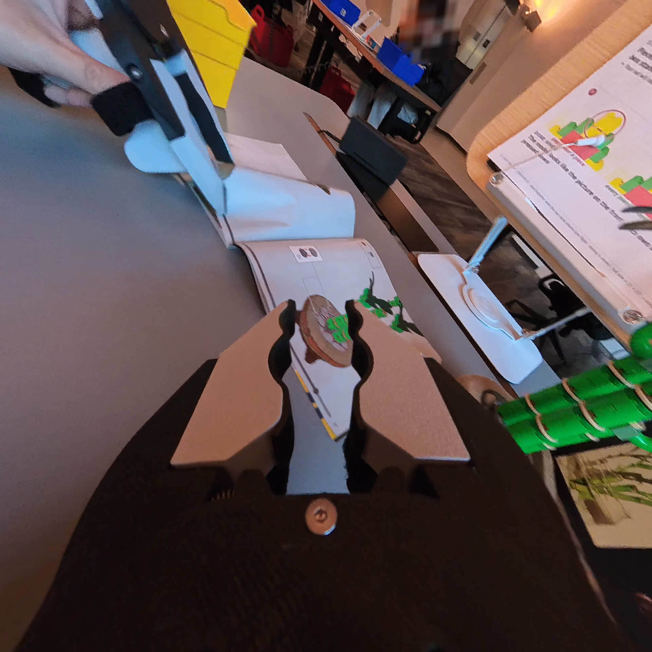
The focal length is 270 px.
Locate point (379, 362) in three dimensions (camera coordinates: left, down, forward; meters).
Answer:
(-0.018, 0.012, 0.092)

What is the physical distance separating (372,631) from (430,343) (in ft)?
1.00

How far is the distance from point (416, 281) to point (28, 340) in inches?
15.03

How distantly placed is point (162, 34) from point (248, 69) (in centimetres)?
45.3

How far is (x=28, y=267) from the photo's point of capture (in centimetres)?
16.2

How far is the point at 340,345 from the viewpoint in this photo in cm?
24.7

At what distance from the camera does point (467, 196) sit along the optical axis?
4.25 meters

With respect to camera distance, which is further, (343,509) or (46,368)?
(46,368)

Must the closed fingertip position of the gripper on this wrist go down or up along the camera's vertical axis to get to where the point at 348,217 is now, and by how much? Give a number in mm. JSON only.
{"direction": "up", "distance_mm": 118}

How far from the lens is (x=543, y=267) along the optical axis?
3.73 meters

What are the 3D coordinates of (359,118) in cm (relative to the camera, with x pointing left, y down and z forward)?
(-6.0, -37.4, 49.2)

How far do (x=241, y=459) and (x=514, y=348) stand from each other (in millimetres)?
463

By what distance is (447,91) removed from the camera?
2266 mm

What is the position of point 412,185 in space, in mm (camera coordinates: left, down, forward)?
(-997, -1620, 3157)

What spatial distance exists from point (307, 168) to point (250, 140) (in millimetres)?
85

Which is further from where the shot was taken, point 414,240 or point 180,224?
point 414,240

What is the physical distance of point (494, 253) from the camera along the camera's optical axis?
323.8 cm

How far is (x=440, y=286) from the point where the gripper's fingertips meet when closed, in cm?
30.9

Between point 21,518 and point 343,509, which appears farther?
point 21,518

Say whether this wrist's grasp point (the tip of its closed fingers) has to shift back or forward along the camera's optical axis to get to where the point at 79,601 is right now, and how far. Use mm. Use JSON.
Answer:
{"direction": "back", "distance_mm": 109}

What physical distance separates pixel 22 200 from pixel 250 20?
0.33 m

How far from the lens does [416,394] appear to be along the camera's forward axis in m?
0.08

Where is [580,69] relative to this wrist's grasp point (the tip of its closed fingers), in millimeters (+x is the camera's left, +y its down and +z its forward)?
(-273, -260, 138)

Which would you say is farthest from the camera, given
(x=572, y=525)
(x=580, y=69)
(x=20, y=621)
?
(x=580, y=69)

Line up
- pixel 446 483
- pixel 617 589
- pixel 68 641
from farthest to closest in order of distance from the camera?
1. pixel 617 589
2. pixel 446 483
3. pixel 68 641

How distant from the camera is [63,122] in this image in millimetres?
234

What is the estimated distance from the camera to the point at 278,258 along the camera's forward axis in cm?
24.6
